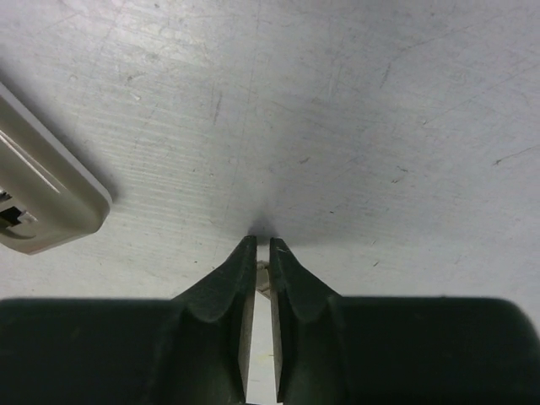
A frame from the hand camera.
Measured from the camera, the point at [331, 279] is 17.1 centimeters away.
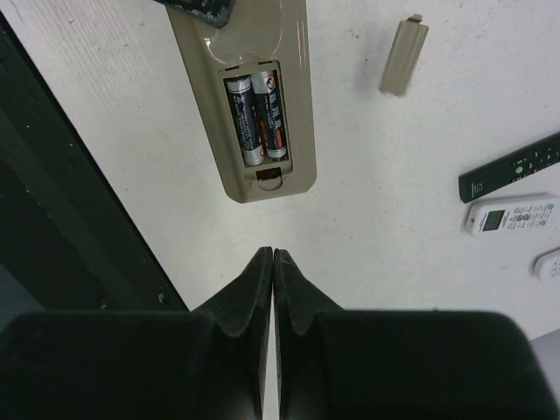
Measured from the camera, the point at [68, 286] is 37.9 centimeters away.
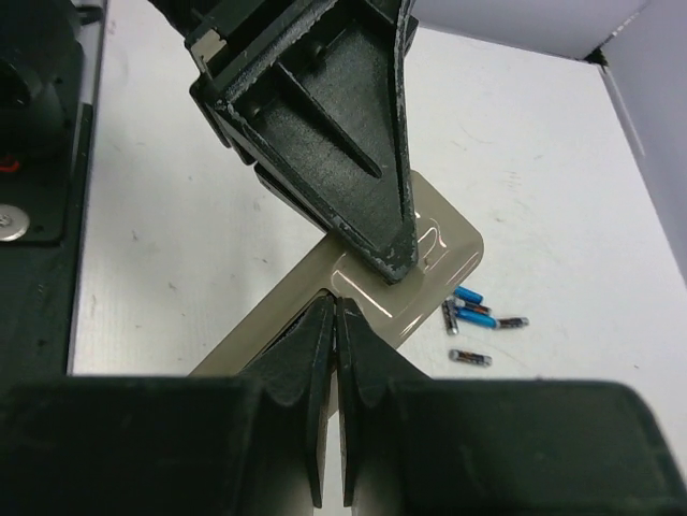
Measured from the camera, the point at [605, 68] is 68.9 centimeters away.
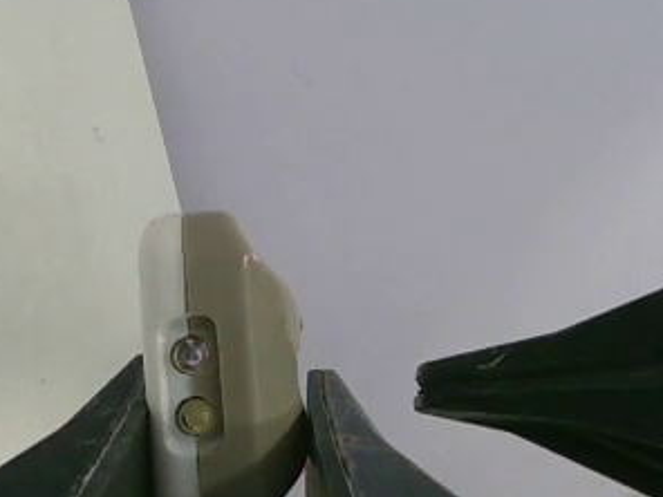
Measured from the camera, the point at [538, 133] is 85.1 centimeters away.
